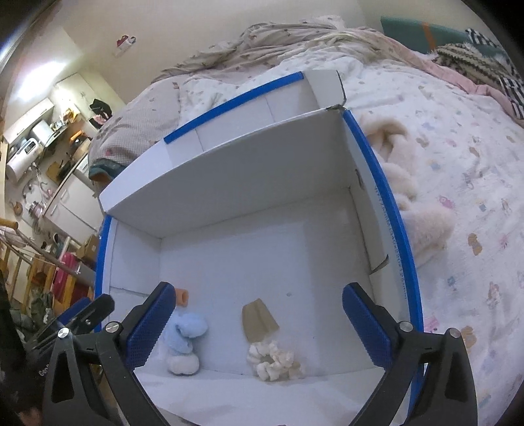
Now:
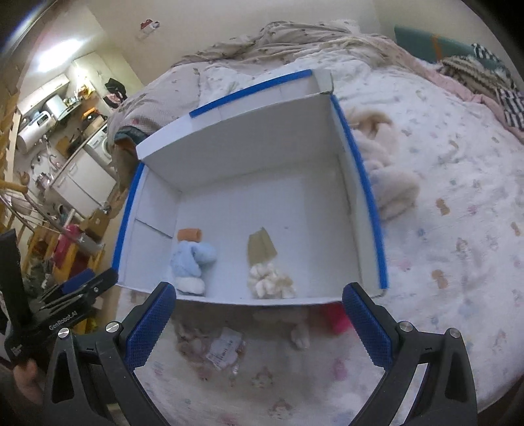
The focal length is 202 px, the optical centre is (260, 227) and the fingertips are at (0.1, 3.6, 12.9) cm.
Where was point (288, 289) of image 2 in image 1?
[295, 371]
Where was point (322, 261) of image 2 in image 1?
[335, 335]
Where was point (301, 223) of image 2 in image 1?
[308, 288]
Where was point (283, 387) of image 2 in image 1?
out of view
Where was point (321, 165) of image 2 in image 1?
[329, 203]
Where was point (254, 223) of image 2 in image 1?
[249, 287]
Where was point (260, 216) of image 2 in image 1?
[257, 277]
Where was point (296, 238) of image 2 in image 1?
[303, 308]
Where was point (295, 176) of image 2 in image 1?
[298, 220]
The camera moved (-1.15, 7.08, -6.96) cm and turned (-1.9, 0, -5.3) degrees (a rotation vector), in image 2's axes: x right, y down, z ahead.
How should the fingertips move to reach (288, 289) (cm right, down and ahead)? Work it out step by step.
In image 1: (295, 371)
Lens distortion: too large to triangulate
Depth by eye ≈ 24.6 cm
Right of the camera ≈ 3.5 cm
Down from the camera ≈ 7.9 cm
From the fingertips = (right, down, depth) - fingertips = (3.5, 7.9, 24.6) - (0.1, 3.6, 12.9) = (3.4, 4.3, 11.7) cm
Between the fingers? no
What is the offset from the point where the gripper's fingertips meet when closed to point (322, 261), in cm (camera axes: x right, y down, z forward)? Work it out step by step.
In image 1: (335, 335)
Lens distortion: too large to triangulate
Depth by eye ≈ 25.5 cm
Right of the camera ≈ 8.1 cm
Down from the camera ≈ 4.4 cm
From the fingertips = (right, down, depth) - fingertips = (8.1, 4.4, 25.5) - (0.1, 3.6, 12.9) = (8.0, 0.8, 12.6) cm
Between the fingers? no
